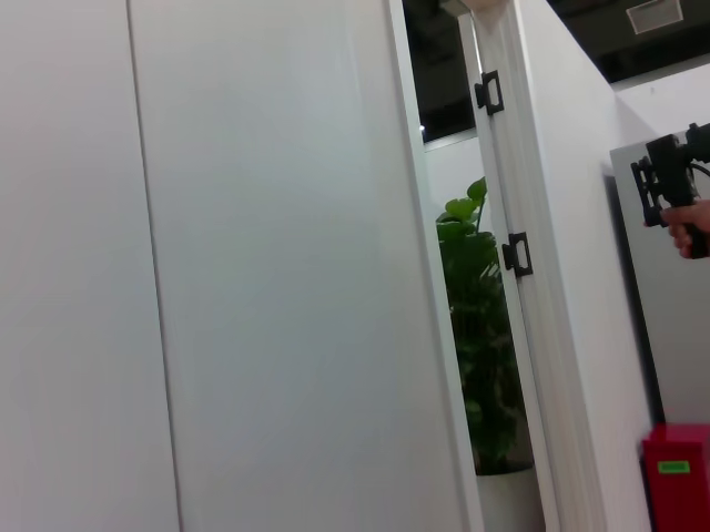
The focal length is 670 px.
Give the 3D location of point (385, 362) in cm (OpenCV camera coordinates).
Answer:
(3.1, 13.1, 92.0)

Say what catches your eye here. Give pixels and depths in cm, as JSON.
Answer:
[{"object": "red box", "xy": [675, 477], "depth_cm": 241.6}, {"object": "white partition", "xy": [277, 277], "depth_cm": 72.0}, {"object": "green plant", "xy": [484, 333], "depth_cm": 287.2}]

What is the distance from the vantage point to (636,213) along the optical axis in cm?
269.0

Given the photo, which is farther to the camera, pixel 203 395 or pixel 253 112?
pixel 253 112

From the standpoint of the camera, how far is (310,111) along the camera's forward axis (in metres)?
0.828

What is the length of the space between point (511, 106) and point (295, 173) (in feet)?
4.032

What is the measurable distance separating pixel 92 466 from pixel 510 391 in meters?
2.477

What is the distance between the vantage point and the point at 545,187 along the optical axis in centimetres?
182.6

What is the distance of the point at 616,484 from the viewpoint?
6.462ft

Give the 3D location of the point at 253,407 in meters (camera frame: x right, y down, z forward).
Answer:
(-0.106, 0.136, 0.654)

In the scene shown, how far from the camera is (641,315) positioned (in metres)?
2.782

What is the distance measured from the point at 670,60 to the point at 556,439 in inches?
170.25

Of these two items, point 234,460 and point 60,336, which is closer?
point 60,336

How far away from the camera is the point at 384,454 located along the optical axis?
88.0 centimetres

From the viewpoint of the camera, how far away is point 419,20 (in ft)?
16.622

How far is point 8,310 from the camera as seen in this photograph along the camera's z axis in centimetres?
44.3

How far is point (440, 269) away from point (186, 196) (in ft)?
2.055

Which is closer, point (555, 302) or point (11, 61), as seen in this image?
point (11, 61)
